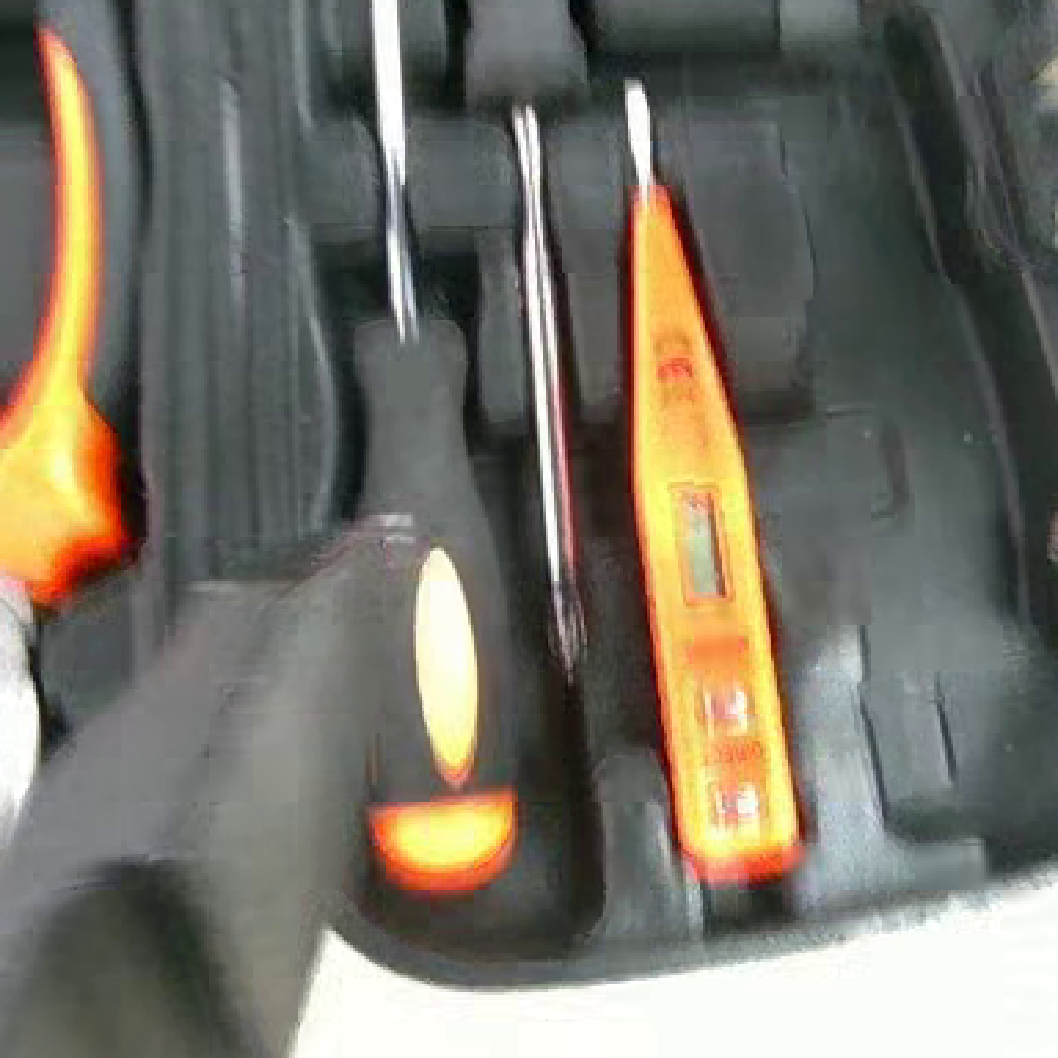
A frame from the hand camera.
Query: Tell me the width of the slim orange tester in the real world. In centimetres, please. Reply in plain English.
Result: It's about 1.7 cm across.
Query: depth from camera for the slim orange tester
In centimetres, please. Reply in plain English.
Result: That's 15.7 cm.
